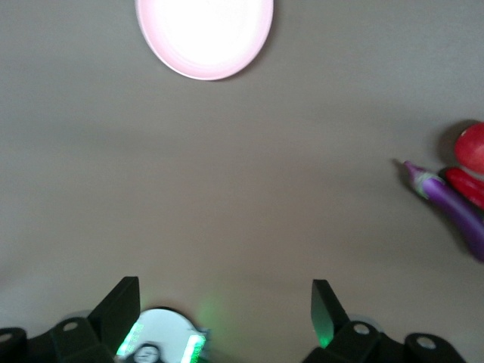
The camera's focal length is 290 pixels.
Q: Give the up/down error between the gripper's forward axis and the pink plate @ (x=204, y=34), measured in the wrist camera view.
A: up by 26.5 centimetres
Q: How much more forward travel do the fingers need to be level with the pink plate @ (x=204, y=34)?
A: about 30.2 centimetres
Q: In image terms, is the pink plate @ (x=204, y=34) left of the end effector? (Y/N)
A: Y
